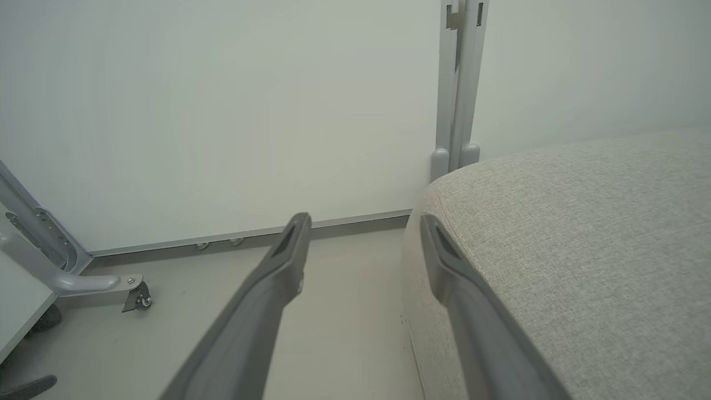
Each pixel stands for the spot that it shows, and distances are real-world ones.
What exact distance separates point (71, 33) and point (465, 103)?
2.390 ft

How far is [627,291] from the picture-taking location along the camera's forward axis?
167mm

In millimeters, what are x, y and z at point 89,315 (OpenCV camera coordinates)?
(-660, 288, 642)

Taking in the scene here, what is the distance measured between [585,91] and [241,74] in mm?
685

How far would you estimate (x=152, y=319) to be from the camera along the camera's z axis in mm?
614

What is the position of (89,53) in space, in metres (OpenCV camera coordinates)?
(-0.471, -0.258, 0.452)

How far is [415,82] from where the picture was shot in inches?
20.56

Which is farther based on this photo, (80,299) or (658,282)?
(80,299)

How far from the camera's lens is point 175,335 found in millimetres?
573

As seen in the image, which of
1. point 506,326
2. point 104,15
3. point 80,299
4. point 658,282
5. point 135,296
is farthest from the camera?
point 80,299

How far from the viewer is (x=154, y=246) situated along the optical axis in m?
0.715

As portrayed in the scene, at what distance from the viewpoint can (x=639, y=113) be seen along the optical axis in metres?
0.572

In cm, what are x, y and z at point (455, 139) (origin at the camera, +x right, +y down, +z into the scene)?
(22.0, -13.1, 59.5)

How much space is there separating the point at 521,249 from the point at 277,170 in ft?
1.670

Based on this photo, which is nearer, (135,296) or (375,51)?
(375,51)

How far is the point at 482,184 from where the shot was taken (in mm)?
298

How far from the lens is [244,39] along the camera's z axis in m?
0.464

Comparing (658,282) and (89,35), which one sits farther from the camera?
(89,35)

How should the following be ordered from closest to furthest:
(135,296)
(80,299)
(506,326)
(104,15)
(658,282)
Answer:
1. (506,326)
2. (658,282)
3. (104,15)
4. (135,296)
5. (80,299)

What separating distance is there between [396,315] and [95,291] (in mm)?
690

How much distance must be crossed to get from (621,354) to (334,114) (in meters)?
0.516

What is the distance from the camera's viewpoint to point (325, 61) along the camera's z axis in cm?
49.3

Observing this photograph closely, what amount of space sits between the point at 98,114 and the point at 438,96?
0.672m
